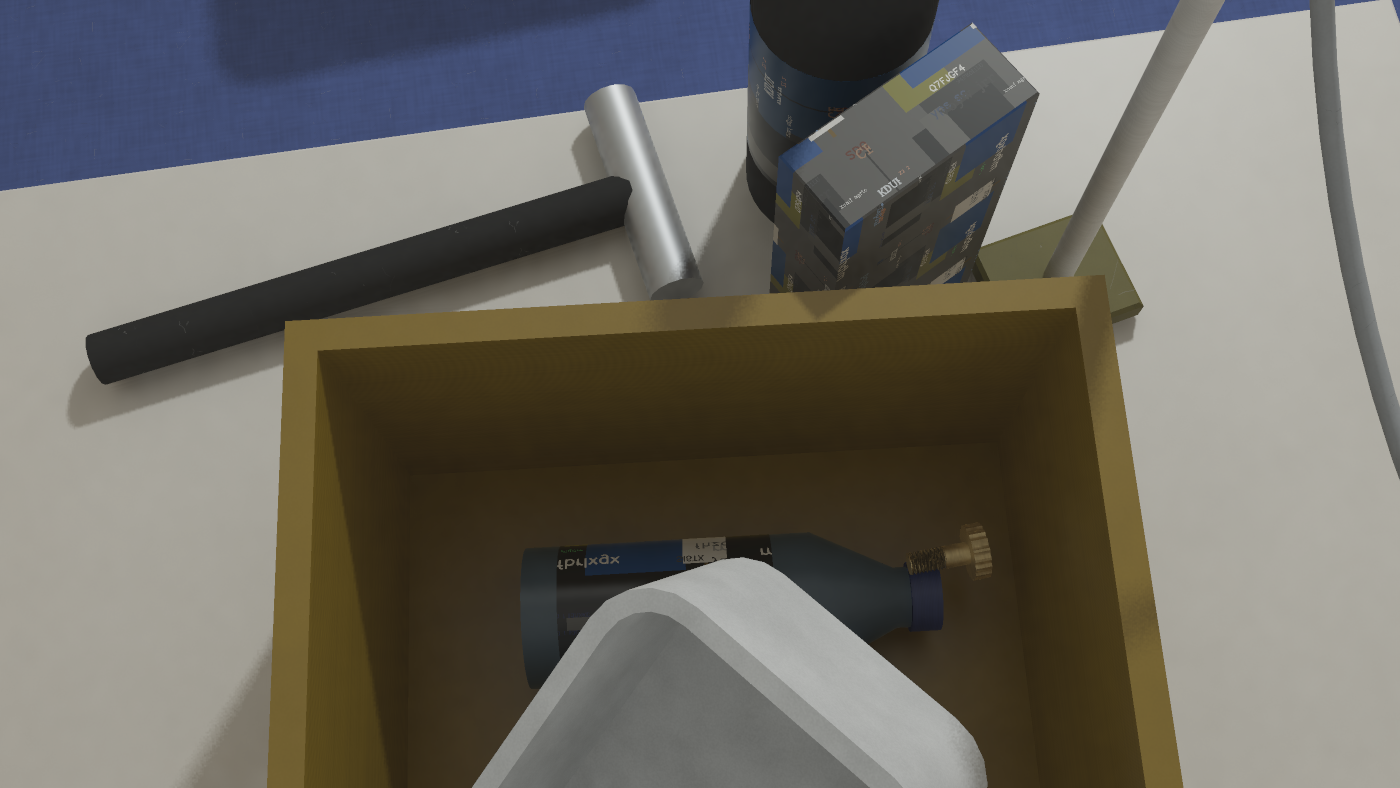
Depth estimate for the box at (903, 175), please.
21 inches
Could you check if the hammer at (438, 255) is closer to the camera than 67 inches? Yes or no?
yes
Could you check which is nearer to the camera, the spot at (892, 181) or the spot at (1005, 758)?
the spot at (892, 181)
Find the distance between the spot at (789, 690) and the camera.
18 inches
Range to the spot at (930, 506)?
27 inches
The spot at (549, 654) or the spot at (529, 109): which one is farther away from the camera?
the spot at (529, 109)
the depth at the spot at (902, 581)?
25 inches
